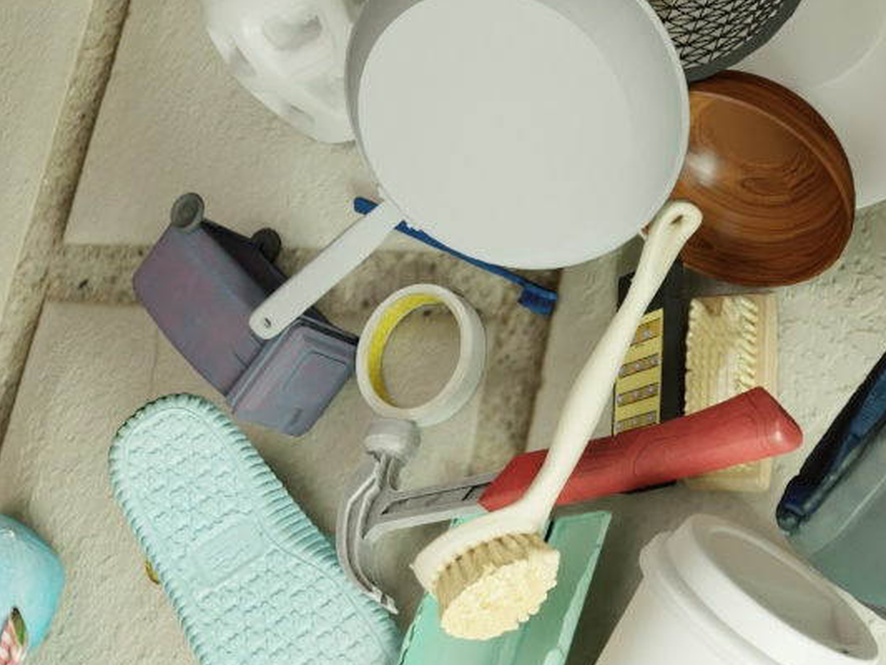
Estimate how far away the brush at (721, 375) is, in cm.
87.2
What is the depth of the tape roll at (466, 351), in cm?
101.7
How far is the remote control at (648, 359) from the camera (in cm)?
90.2
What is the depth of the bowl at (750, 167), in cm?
87.3
